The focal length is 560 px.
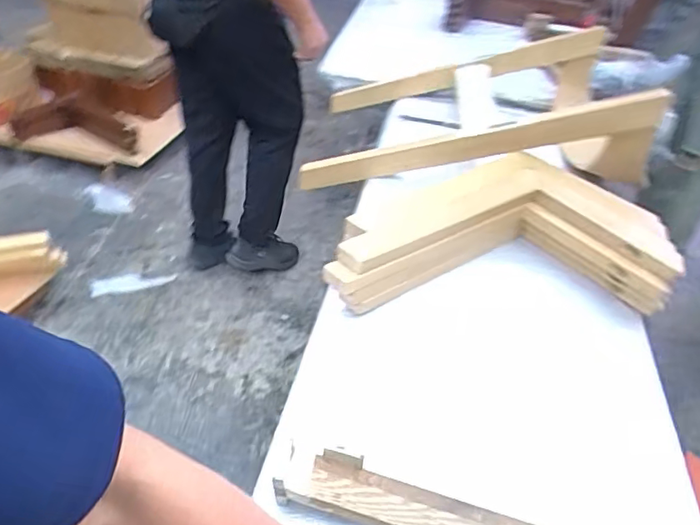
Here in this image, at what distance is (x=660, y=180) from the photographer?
7.063 feet

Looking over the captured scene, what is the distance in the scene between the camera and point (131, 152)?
8.657 ft

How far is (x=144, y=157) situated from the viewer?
8.690 ft

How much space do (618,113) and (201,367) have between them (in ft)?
4.229

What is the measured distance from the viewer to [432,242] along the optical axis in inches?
34.33

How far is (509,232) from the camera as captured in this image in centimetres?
101.6

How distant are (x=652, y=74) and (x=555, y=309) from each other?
96.4 cm

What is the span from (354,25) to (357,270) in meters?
2.066

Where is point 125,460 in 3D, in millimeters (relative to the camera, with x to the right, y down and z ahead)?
(-120, 105, 301)

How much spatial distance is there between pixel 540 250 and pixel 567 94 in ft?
2.867

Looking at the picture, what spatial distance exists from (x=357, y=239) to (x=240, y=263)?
1265 millimetres

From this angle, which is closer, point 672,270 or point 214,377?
point 672,270

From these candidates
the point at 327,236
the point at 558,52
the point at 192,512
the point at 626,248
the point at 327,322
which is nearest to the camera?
the point at 192,512

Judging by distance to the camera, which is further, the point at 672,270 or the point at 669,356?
the point at 669,356

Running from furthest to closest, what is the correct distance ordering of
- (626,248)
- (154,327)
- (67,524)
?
(154,327), (626,248), (67,524)

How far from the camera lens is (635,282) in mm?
934

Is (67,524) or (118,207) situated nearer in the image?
(67,524)

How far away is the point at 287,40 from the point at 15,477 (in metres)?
1.634

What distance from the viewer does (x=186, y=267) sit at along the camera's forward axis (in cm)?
213.3

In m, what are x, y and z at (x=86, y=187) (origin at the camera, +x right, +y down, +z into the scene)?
(-1.200, -0.339, 2.571)

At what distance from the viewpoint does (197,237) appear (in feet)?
6.861

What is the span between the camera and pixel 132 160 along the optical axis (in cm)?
263.2

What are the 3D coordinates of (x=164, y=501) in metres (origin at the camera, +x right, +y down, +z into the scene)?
(-0.100, 0.129, 0.305)
